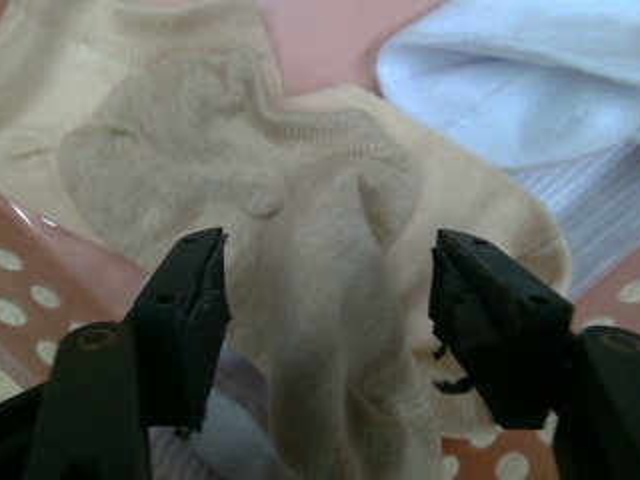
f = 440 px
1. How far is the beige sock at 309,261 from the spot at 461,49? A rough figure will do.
77 mm
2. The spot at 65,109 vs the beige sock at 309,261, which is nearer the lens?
the beige sock at 309,261
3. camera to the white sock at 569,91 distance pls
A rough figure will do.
120 mm
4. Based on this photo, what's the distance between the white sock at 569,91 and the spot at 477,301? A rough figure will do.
73 mm
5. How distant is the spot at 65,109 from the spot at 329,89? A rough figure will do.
83 mm
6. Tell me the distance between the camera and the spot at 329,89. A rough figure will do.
136 mm
